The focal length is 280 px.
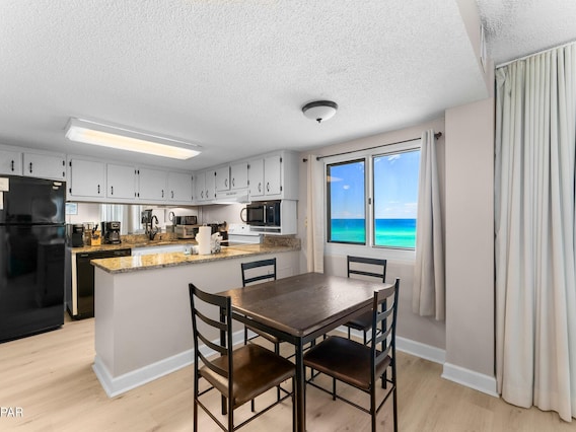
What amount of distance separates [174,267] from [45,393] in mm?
1319

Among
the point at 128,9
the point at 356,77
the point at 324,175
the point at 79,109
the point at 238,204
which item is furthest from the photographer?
the point at 238,204

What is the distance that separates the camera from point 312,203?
355 cm

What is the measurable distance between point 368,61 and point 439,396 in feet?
8.00

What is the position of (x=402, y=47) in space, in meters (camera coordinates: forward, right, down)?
(1.54, 0.61, -0.91)

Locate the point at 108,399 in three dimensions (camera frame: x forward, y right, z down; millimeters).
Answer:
(2033, -1359, 1377)

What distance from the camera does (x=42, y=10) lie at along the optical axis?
3.79 feet

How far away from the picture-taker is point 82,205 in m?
4.15

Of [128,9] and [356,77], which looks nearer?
[128,9]

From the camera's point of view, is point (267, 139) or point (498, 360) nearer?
point (498, 360)

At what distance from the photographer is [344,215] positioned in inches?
142

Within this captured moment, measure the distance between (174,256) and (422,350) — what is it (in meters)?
2.65

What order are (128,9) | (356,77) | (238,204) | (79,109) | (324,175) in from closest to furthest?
1. (128,9)
2. (356,77)
3. (79,109)
4. (324,175)
5. (238,204)

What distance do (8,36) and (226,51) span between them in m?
1.06

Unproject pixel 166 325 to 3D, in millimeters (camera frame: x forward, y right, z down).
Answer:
(2431, -1085, 970)

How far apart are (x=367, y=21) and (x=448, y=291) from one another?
85.0 inches

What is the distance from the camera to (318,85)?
76.7 inches

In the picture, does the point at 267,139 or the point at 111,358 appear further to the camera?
the point at 267,139

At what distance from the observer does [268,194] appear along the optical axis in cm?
384

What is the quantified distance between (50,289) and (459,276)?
14.2ft

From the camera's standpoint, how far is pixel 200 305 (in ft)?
8.83

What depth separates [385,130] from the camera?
9.95ft

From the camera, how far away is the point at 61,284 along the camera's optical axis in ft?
10.7
